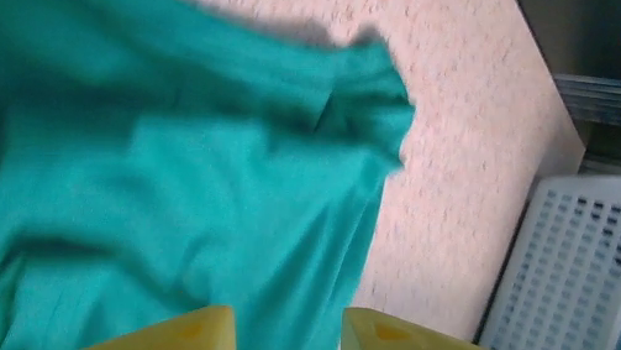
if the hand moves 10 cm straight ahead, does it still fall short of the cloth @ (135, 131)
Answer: no
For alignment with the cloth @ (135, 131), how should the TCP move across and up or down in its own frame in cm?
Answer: You'd go 4.4 cm to the left and 1.6 cm up.
